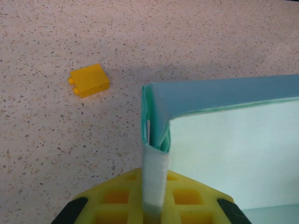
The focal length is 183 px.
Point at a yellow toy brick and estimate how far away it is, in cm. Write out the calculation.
Location: (89, 80)
Edges: (73, 86), (106, 74)
Size in pixels = sqrt((106 - 73)**2 + (86 - 74)**2) = 35 px
Physical size ~ 4.1 cm
Distance from the camera = focal length * physical size / size in pixels = 183 * 4.1 / 35 = 21.4 cm
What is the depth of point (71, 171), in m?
0.184
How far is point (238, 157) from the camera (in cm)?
10.4
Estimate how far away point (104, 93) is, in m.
0.233
